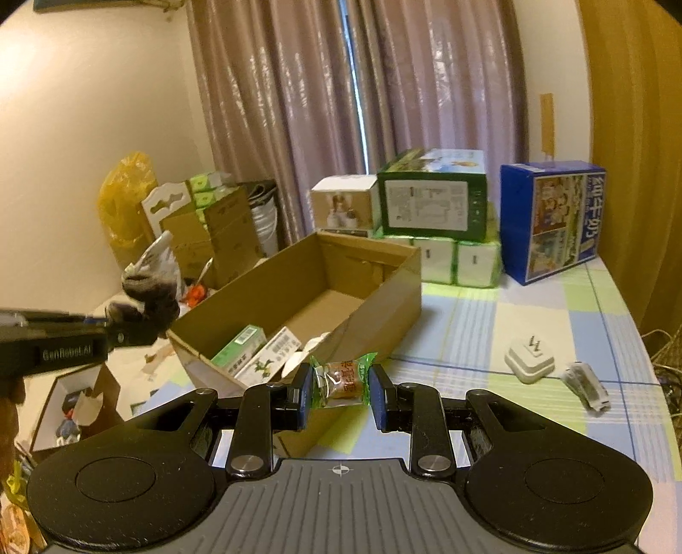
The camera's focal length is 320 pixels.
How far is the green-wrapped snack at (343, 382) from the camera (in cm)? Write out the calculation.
True span ≈ 1.9 cm
Endpoints: (343, 361), (345, 405)
Apparent span = √((345 − 343)² + (405 − 361)²) = 44 px
Depth = focal length × true span ÷ apparent span = 320 × 1.9 ÷ 44 = 13.8 cm
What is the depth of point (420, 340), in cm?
49.4
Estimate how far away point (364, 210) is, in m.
0.634
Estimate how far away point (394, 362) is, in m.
0.465
